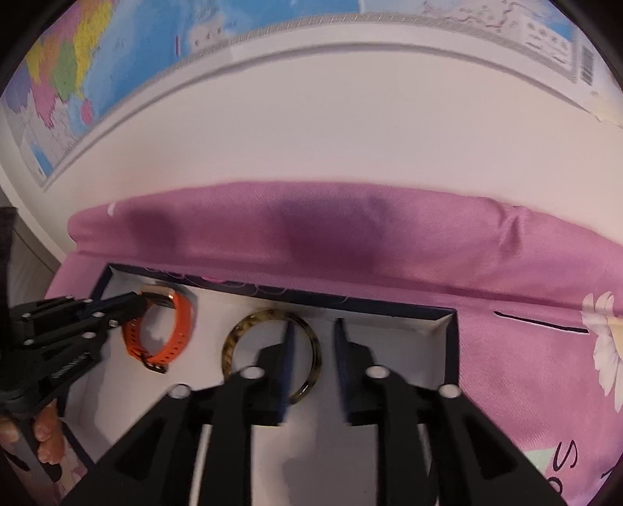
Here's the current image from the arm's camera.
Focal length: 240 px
- the spot at pixel (329, 316) distance to camera: 5 in.
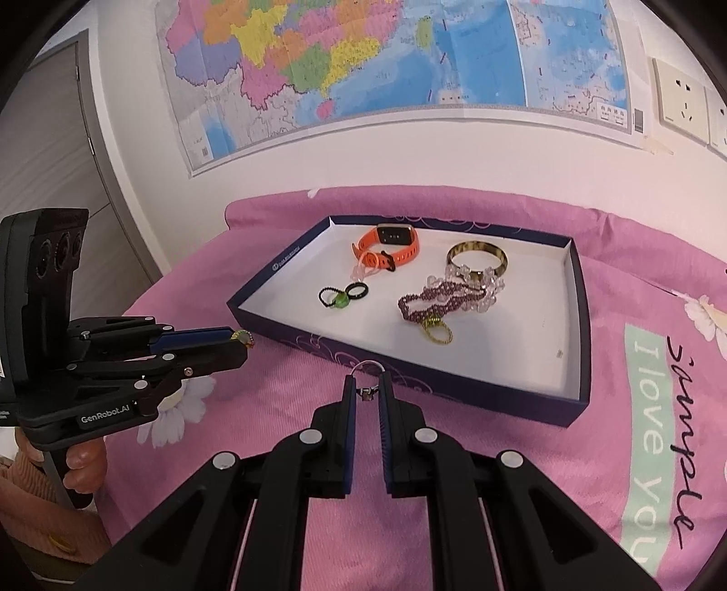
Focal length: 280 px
- the spot at pixel (290, 449) distance to camera: 3 in.
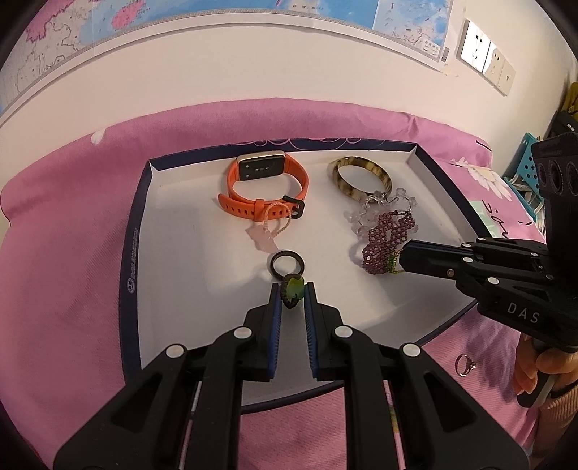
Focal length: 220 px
- the spot at pixel (235, 216) distance to camera: 6 in.
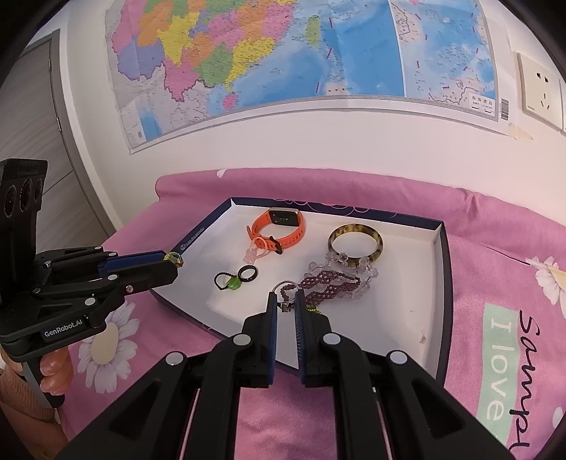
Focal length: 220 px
- the spot at pixel (152, 230) distance to camera: 15 in.
